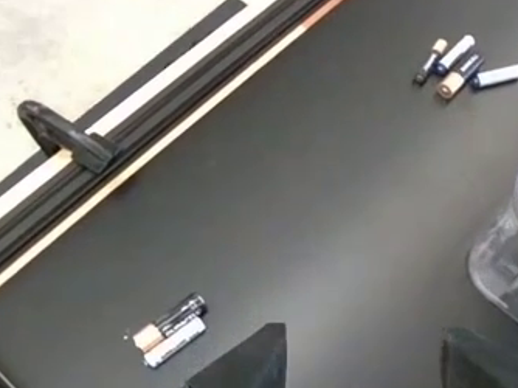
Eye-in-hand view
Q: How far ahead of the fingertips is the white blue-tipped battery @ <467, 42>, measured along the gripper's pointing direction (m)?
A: The along-axis distance from the fingertips to the white blue-tipped battery @ <467, 42> works out to 0.359 meters.
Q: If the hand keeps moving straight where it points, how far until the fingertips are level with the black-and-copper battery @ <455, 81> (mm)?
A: Projected onto the approach axis, the distance from the fingertips to the black-and-copper battery @ <455, 81> comes to 329 millimeters.
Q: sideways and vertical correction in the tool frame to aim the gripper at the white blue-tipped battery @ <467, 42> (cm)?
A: The sideways and vertical offset from the gripper's axis to the white blue-tipped battery @ <467, 42> is 11.2 centimeters right and 8.6 centimeters up.
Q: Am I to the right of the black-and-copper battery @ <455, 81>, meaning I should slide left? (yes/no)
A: No.
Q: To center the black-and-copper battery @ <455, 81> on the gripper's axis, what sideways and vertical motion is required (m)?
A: The in-plane displacement from the gripper axis to the black-and-copper battery @ <455, 81> amounts to 0.097 meters right and 0.056 meters up.
